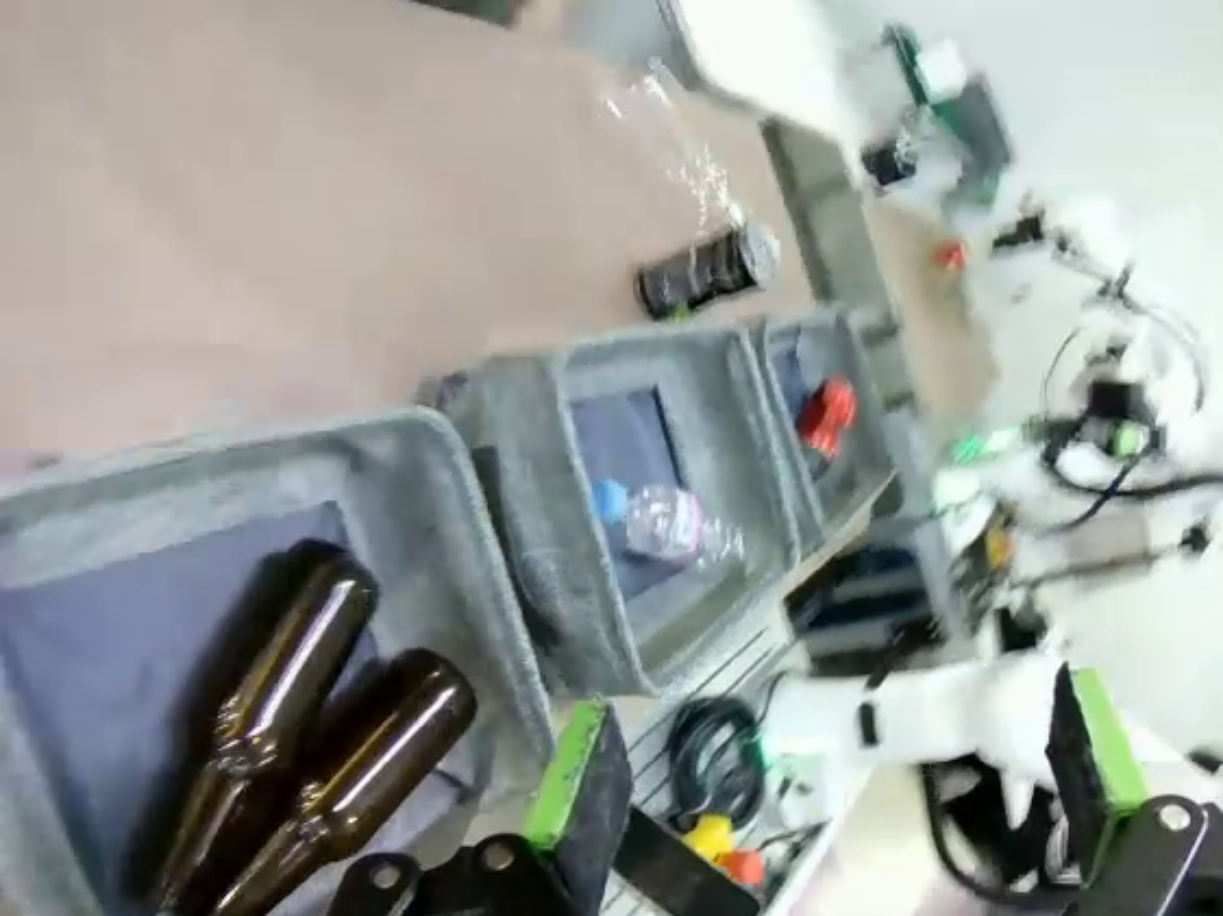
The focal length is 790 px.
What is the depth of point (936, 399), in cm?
200.6
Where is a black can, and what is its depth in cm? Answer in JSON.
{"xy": [708, 279], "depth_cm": 66.8}
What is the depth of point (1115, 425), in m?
0.729
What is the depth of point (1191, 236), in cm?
252.6
